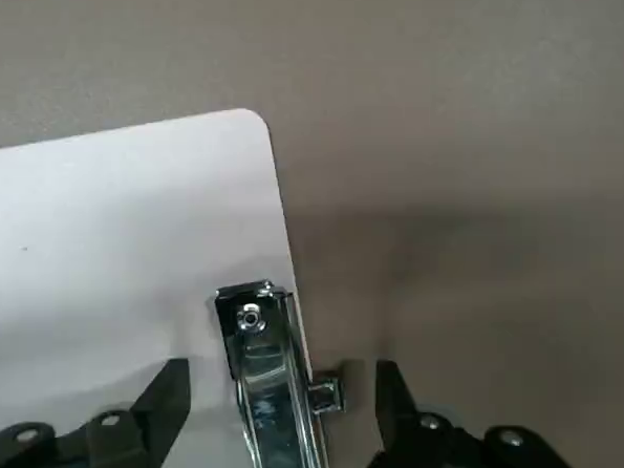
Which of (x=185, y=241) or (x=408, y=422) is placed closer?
(x=408, y=422)

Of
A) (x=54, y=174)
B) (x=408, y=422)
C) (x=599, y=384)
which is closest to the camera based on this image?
(x=408, y=422)

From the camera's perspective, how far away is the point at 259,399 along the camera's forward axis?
0.480ft

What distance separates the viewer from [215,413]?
155 millimetres

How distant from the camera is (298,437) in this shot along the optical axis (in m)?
0.15

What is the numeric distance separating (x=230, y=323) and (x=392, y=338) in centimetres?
6.4

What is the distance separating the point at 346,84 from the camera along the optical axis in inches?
5.82

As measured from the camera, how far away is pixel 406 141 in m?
0.15

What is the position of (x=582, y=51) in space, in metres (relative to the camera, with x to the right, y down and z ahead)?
(0.102, -0.068, 0.155)

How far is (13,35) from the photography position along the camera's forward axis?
0.445 feet

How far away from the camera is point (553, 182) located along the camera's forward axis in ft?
0.52

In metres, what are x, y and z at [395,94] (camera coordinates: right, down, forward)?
(0.031, -0.051, 0.150)

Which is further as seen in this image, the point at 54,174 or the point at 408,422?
the point at 54,174

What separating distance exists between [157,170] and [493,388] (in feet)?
0.52

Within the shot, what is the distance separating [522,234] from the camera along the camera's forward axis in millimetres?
160

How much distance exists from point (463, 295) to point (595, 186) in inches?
2.65

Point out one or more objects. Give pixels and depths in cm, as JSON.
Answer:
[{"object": "metal clip", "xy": [273, 382], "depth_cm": 14.6}]
